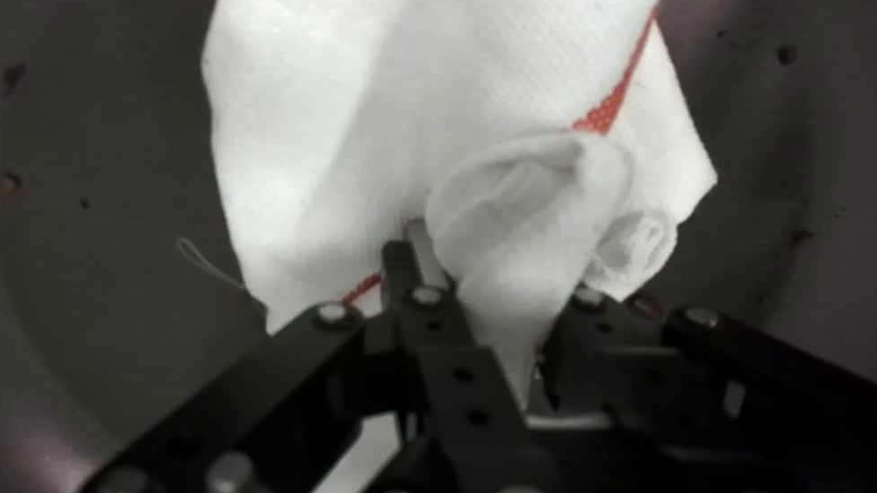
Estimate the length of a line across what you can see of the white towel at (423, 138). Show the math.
Real span ~ 11.7 cm
Edge pixels: (211, 138), (699, 138)
Apparent span = 699 - 211 = 488 px
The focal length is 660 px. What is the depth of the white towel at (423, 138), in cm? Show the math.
Distance = focal length * real span / apparent span = 660 * 11.7 / 488 = 15.8 cm
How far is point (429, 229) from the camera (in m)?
0.150
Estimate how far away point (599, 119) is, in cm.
14.3
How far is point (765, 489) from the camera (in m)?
0.075
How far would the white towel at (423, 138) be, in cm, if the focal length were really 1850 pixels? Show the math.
Distance = focal length * real span / apparent span = 1850 * 11.7 / 488 = 44.4 cm
